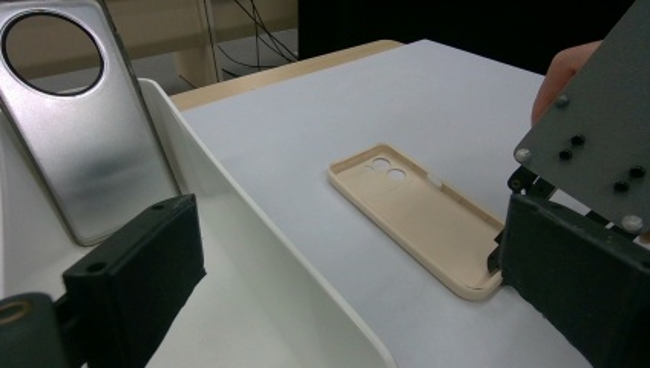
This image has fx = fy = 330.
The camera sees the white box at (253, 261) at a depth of 191 millimetres.
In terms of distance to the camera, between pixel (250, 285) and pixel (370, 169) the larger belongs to pixel (370, 169).
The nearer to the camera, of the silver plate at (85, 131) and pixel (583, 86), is pixel (583, 86).
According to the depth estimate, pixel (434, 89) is 484 millimetres from the camera.
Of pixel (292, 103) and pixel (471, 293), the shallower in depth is pixel (471, 293).
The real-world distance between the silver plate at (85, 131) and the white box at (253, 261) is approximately 156 millimetres.
